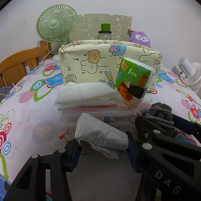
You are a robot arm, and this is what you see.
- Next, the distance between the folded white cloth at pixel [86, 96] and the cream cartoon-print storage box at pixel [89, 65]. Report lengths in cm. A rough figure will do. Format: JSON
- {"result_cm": 7}
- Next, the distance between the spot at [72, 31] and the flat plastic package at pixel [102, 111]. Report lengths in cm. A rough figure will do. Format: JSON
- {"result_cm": 46}
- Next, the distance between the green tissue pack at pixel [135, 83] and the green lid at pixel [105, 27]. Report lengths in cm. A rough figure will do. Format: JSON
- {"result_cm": 46}
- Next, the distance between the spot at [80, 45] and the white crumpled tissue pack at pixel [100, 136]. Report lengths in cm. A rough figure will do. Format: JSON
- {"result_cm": 14}
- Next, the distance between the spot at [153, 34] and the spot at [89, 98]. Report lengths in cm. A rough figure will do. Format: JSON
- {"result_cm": 74}
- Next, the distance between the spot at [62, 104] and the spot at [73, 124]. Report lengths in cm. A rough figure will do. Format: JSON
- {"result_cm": 3}
